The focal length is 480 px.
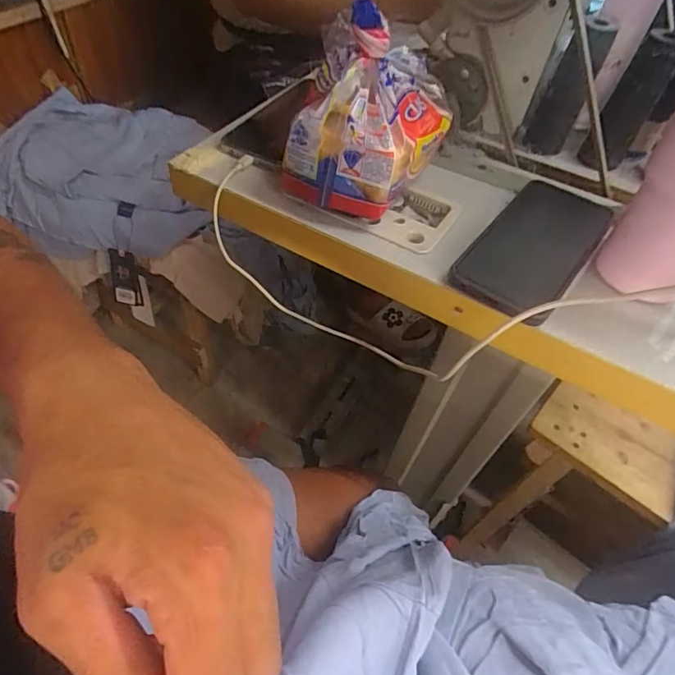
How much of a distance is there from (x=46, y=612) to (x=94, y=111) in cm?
97.3

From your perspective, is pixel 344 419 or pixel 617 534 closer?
pixel 617 534

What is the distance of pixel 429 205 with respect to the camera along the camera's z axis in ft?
1.515

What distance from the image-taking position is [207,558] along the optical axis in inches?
5.49

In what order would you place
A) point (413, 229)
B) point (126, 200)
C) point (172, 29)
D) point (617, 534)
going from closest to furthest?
point (413, 229)
point (126, 200)
point (617, 534)
point (172, 29)

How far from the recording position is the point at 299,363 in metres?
1.220

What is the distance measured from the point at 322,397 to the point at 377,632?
0.861 metres

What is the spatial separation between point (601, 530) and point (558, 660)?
2.317ft

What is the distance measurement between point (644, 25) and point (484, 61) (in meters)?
0.155

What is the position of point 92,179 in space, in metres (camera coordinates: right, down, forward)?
(-0.411, -0.263, 0.785)

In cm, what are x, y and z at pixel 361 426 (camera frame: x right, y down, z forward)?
(5.0, 20.4, 111.1)

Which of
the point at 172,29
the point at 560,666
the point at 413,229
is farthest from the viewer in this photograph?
the point at 172,29

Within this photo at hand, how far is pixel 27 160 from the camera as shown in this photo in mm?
788

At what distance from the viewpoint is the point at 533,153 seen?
525 mm

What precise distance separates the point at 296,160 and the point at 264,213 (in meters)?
0.057

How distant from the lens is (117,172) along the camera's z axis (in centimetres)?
80.9

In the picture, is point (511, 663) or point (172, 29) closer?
point (511, 663)

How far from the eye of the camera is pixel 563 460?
661mm

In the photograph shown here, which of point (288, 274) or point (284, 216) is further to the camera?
point (288, 274)

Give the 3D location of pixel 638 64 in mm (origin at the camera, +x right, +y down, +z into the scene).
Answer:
(264, -242, 459)

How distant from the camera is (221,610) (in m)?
0.138

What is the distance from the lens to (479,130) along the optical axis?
1.759 feet

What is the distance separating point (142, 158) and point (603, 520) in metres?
1.036
